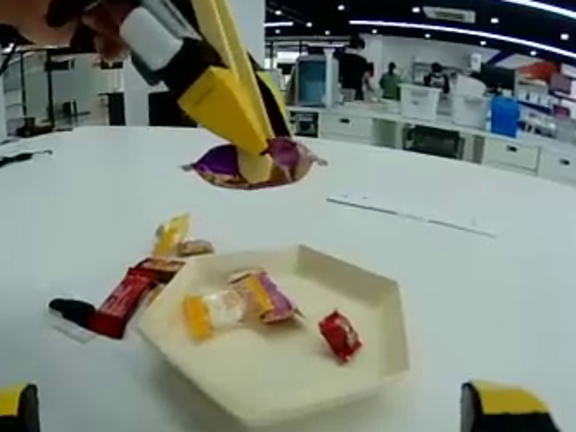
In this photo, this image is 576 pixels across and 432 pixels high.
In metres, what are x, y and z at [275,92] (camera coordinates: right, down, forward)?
(-0.007, -0.078, 0.220)

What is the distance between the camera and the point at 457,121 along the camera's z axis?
230.8 centimetres

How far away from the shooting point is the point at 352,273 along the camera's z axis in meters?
0.342

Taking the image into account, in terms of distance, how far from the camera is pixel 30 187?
673 mm

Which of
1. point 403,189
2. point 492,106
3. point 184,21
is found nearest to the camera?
point 184,21

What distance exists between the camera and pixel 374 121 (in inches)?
97.82

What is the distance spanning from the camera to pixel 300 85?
8.639 feet

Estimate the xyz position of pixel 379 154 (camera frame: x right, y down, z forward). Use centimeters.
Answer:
(27.3, -18.2, 104.7)

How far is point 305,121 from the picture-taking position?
2.912m

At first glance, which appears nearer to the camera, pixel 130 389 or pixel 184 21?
pixel 184 21

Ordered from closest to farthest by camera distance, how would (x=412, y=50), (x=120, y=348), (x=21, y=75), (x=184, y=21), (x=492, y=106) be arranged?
(x=184, y=21), (x=120, y=348), (x=492, y=106), (x=21, y=75), (x=412, y=50)

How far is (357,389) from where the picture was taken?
201 mm

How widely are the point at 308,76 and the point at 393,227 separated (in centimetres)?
227.4

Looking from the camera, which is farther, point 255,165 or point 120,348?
point 120,348

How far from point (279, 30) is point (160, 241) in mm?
6478

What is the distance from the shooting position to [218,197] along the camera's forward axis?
2.038 ft

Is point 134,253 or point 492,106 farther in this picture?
point 492,106

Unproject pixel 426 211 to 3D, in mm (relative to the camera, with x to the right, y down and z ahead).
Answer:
(238, -9, 594)

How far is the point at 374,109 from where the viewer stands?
275.7 centimetres

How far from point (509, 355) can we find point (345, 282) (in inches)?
6.91

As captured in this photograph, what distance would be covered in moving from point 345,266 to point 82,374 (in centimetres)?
25.4

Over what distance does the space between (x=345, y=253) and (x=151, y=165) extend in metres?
0.603

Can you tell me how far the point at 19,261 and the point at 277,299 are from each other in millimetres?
339
